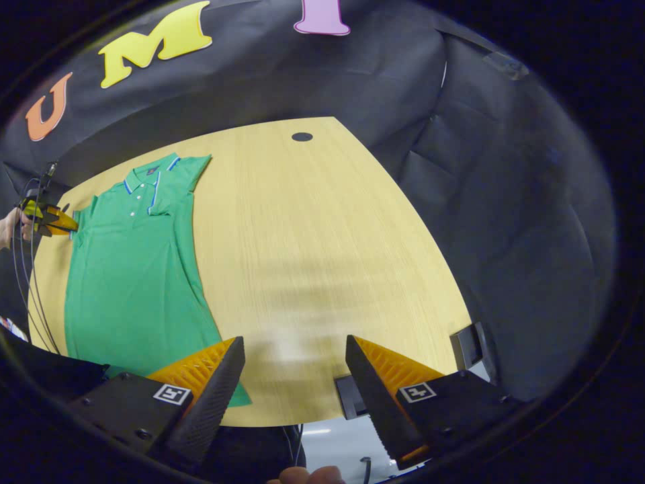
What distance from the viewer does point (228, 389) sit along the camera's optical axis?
85 mm

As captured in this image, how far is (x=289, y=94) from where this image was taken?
49.1 cm

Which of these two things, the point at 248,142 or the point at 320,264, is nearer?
the point at 320,264

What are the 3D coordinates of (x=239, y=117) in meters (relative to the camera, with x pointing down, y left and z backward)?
(-0.428, 0.231, -0.514)

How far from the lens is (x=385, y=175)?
16.39 inches

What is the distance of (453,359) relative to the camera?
0.208m

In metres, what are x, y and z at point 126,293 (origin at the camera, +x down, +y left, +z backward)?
(0.089, 0.295, -0.219)

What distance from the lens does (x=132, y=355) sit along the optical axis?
16.5 centimetres

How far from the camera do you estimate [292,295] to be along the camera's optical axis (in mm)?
258

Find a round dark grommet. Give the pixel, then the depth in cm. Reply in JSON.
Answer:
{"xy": [302, 136], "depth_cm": 50.4}

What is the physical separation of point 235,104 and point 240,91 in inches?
1.97

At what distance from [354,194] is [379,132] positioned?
46.1cm

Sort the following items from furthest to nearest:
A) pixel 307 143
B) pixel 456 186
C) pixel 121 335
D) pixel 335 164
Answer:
pixel 456 186, pixel 307 143, pixel 335 164, pixel 121 335

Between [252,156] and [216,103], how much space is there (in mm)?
263

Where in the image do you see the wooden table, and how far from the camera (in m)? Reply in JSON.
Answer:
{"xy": [315, 255], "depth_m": 0.294}

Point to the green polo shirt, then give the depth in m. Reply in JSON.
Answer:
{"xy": [133, 269], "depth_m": 0.245}

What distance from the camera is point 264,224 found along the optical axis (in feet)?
1.058

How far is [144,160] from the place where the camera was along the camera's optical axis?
1.467 ft

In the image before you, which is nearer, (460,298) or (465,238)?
(460,298)

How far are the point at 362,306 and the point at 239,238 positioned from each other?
20.4 centimetres
